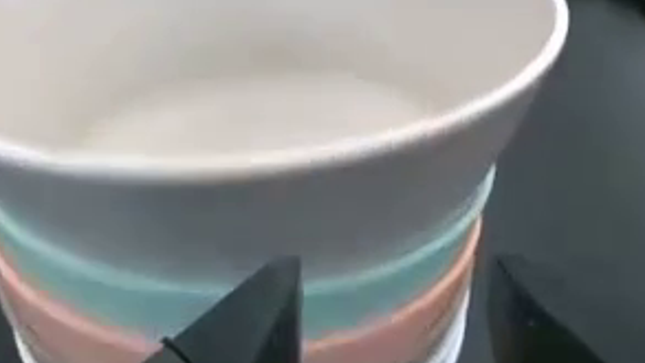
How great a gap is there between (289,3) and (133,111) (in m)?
0.07

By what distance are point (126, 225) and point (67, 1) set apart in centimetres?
12.0

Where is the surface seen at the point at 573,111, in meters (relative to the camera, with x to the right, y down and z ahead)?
(0.181, -0.051, 0.509)

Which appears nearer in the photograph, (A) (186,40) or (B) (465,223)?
(B) (465,223)

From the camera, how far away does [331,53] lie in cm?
26.6

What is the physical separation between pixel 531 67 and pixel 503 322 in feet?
0.24

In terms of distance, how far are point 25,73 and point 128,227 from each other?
103 mm

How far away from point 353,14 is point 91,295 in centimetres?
14.2

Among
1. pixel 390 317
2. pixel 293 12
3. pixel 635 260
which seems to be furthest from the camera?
pixel 635 260

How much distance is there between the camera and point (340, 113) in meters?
0.27

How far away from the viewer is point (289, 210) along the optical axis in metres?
0.14

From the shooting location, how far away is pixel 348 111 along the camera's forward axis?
267mm

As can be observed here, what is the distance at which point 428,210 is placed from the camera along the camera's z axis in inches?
6.30

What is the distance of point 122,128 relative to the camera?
0.859 ft

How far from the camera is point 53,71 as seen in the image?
0.759ft

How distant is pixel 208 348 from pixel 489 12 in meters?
0.17

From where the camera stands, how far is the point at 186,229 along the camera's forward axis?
14.1cm

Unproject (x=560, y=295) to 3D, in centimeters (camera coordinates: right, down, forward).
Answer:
(3.0, 1.4, 8.9)

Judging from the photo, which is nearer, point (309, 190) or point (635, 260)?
point (309, 190)

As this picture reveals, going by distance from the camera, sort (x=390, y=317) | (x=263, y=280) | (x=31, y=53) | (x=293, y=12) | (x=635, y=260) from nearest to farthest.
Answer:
(x=263, y=280), (x=390, y=317), (x=31, y=53), (x=293, y=12), (x=635, y=260)

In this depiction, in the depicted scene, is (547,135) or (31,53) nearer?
(31,53)

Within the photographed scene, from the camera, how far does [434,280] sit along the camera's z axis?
18.6 centimetres

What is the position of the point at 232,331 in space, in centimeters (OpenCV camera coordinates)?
(-1.0, 1.6, 7.8)
